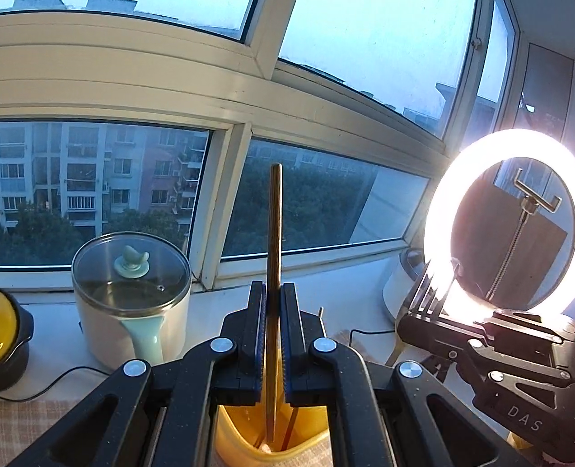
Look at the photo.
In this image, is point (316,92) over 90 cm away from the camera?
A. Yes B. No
B

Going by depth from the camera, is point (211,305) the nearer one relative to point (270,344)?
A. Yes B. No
B

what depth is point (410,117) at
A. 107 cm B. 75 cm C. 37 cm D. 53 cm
B

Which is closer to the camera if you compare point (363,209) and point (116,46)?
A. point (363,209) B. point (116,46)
B

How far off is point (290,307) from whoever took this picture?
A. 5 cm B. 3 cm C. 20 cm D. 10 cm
D

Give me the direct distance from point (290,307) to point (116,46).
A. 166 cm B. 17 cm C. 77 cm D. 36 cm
D

